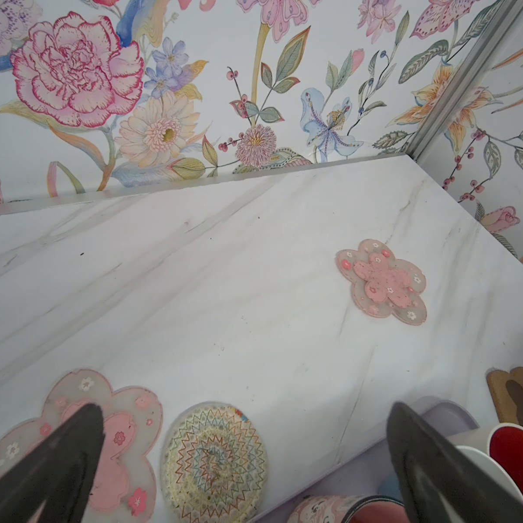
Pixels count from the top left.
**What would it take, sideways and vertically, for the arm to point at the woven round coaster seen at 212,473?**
Jog 3.0 cm left and 22.3 cm down.

